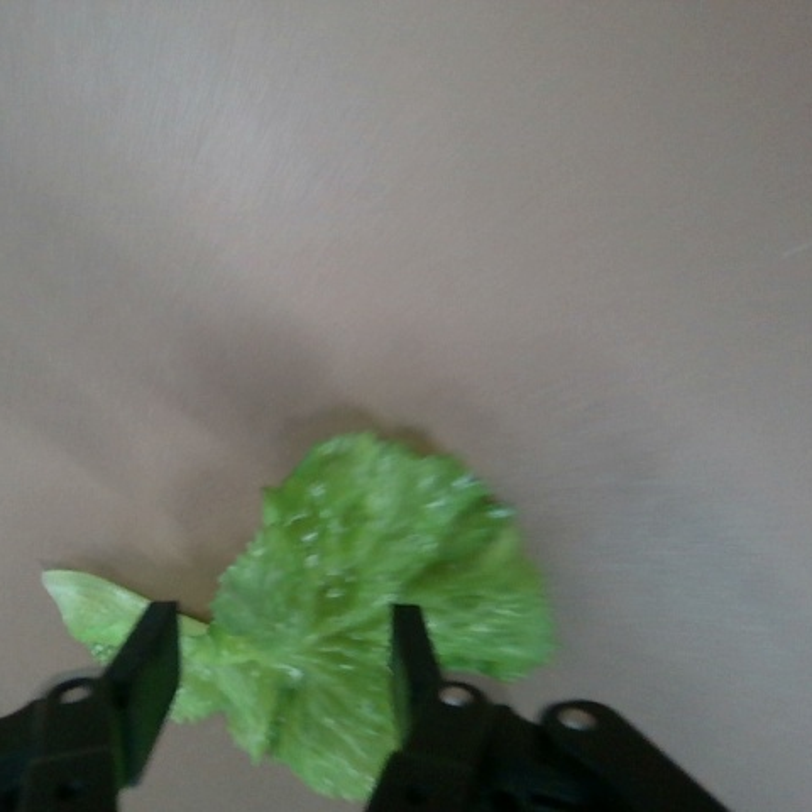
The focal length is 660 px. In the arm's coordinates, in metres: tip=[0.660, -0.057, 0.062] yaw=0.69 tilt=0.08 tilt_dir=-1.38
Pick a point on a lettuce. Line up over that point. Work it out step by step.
Lettuce: at (352, 592)
Where the gripper would land: (298, 578)
Gap right in the image ≈ 0.018 m
Gap up in the image ≈ -0.005 m
Image right, in the arm's axes = (cos(yaw), sin(yaw)) = (cos(0.69), sin(0.69)) = (0.771, 0.637)
Image up, in the arm's axes = (-sin(yaw), cos(yaw)) = (-0.637, 0.771)
Move = gap right * image right + gap up * image up = 0.018 * (0.771, 0.637) + (-0.005) * (-0.637, 0.771) = (0.017, 0.008) m
New position = tip + move = (0.660, -0.057) + (0.017, 0.008) = (0.677, -0.049) m
Distance to move = sqrt(0.017^2 + 0.008^2) = 0.019 m
Lined up before the move (within 0.02 m)? 0.019 < 0.02, so yes
